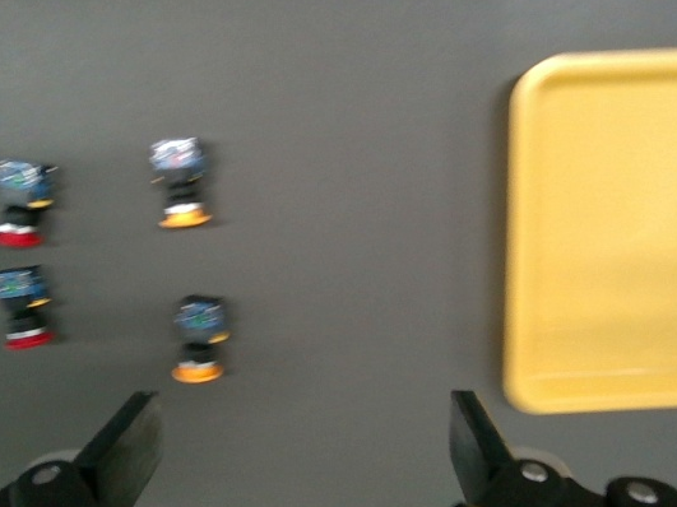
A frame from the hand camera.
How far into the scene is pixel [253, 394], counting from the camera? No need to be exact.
about 0.51 metres
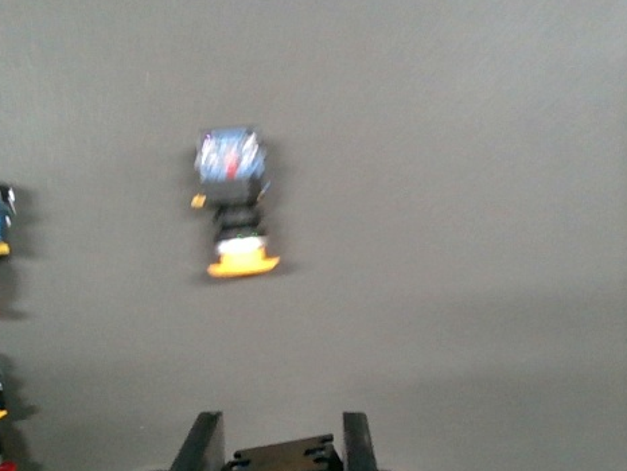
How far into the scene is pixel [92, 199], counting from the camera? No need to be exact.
about 0.30 metres
